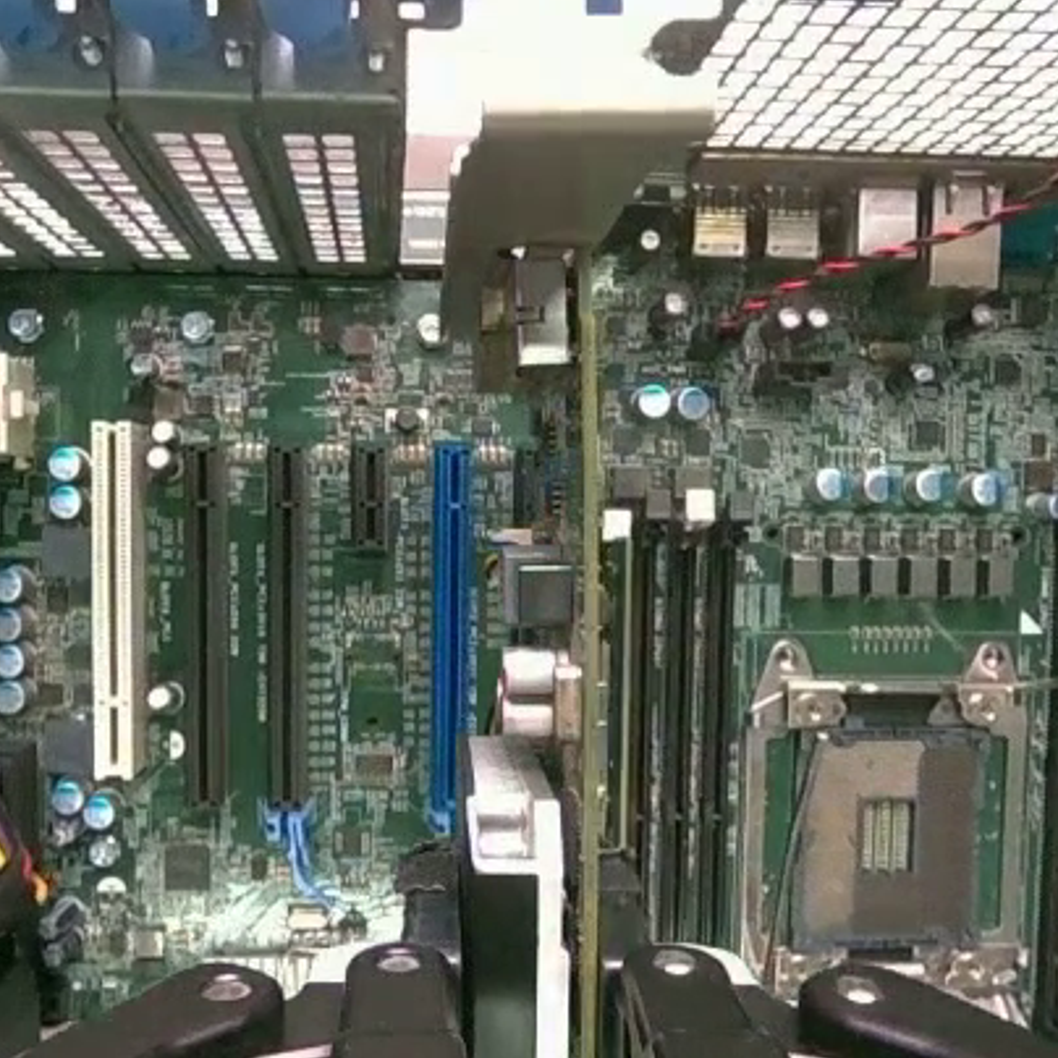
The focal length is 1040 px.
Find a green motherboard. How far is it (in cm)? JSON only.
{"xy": [323, 692], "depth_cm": 26.2}
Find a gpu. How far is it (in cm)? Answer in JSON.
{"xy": [525, 875], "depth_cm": 12.5}
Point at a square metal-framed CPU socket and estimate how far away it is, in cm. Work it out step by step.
Location: (891, 823)
Edges: (741, 815), (1024, 818)
Size in pixels = √((1024 − 741)² + (818 − 815)²) = 283 px
Physical size ≈ 7.7 cm
Distance = focal length × physical size ÷ size in pixels = 1040 × 7.7 ÷ 283 = 28.3 cm
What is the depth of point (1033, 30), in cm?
16.9
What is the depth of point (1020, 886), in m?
0.28
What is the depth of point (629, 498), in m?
0.26
